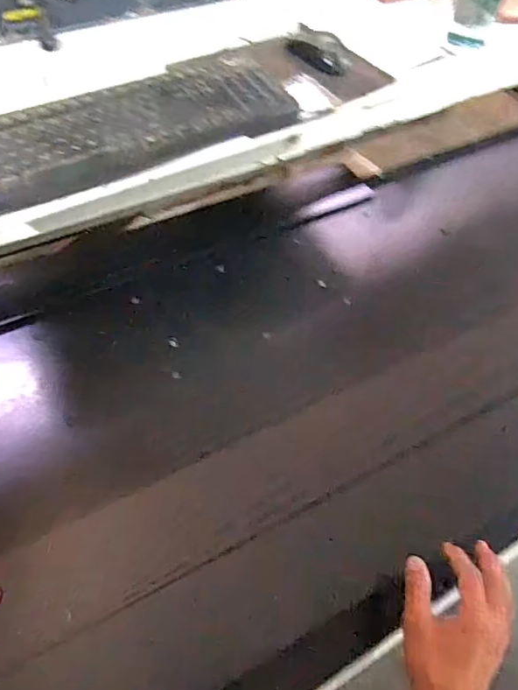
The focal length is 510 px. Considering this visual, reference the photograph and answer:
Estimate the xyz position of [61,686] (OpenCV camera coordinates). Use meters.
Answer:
(-0.182, 0.312, 0.475)

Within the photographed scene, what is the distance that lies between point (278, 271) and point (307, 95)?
264mm

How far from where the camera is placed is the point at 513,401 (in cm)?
67.8

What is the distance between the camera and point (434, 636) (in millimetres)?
457

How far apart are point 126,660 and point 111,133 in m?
0.568

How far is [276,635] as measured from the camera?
20.59 inches

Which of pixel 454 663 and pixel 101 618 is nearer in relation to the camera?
pixel 454 663

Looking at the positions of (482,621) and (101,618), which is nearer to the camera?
(482,621)

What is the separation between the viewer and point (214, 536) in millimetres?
556

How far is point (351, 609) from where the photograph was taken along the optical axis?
54.6 cm

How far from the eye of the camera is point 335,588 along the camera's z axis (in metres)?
0.551

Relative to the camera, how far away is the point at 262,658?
0.511 metres

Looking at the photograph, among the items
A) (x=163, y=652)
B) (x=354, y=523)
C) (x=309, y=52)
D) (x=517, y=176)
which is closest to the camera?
(x=163, y=652)

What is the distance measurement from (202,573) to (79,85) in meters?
0.652

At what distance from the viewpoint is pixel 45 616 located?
0.493 meters

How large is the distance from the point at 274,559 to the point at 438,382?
0.333m

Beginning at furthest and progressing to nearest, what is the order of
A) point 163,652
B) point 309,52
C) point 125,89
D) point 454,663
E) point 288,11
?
point 288,11 > point 309,52 > point 125,89 > point 163,652 > point 454,663

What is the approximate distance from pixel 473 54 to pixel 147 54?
2.409 ft

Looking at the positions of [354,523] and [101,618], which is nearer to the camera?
[101,618]

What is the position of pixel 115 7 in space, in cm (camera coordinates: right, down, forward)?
(-20.1, -47.1, 67.9)

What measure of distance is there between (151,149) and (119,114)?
73 mm

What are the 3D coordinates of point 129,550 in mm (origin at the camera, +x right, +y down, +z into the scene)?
(-135, 213, 535)

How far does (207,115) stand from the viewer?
0.634 metres
